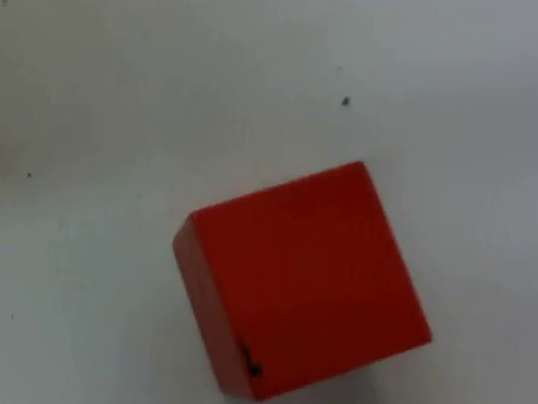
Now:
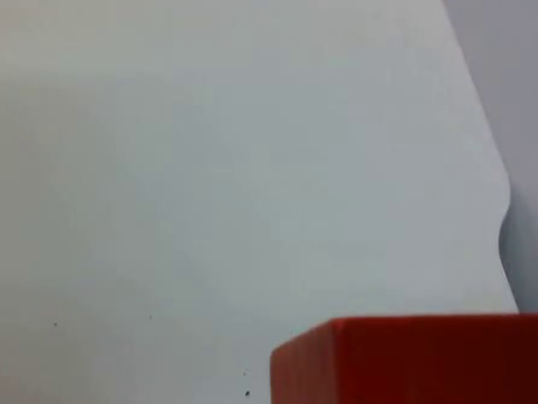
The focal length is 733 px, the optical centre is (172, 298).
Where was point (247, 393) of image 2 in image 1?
[338, 99]
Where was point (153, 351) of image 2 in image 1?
[172, 36]
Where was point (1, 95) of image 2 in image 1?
out of view
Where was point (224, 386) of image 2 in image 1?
[298, 89]
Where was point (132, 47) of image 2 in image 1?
out of view
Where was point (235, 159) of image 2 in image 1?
out of view
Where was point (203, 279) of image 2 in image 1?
out of view
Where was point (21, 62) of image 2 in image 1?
out of view
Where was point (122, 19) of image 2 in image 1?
out of view
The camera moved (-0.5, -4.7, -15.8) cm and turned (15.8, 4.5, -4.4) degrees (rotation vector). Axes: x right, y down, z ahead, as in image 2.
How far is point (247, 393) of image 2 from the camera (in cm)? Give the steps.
In image 1: (338, 99)
Lens distortion: small
Corrected for the turn = (338, 99) rotated by (-15.8, -4.5, 4.4) degrees = (280, 317)
Shift in y = 317 - 393 = -76 px
Pixels from centre = 317 - 298 = 19 px
Depth = (focal length × move down - pixels from centre × move ahead) / shift = (733 × (-4.7) - 19 × (-15.8)) / (-76) = (-3445.1 - (-300.2)) / (-76) = -3144.9 / (-76) = 41.4 cm
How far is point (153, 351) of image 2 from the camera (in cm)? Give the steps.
In image 1: (172, 36)
Lens distortion: small
Corrected for the turn = (172, 36) rotated by (-15.8, -4.5, 4.4) degrees = (127, 247)
Shift in y = 247 - 351 = -104 px
Pixels from centre = 247 - 298 = -51 px
Depth = (focal length × move down - pixels from centre × move ahead) / shift = (733 × (-4.7) - (-51) × (-15.8)) / (-104) = (-3445.1 - 805.8) / (-104) = -4250.9 / (-104) = 40.9 cm
